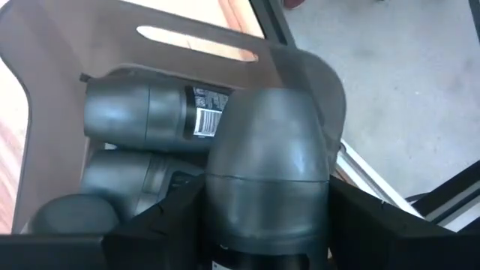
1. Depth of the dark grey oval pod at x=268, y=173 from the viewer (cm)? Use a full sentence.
The estimated depth of the dark grey oval pod at x=268, y=173 from the camera is 7.9 cm.
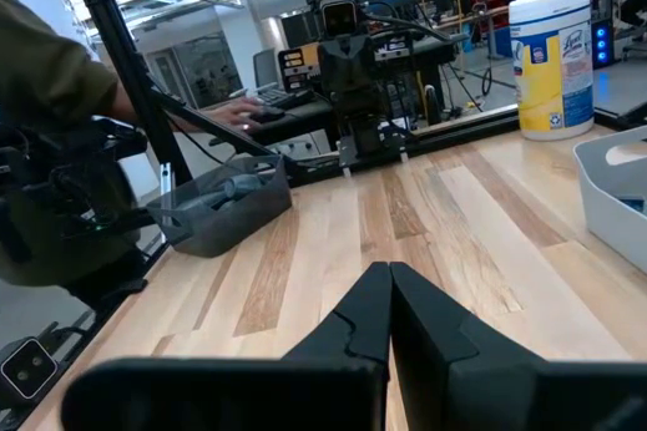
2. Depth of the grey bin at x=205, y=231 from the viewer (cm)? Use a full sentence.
The estimated depth of the grey bin at x=205, y=231 from the camera is 56.7 cm.
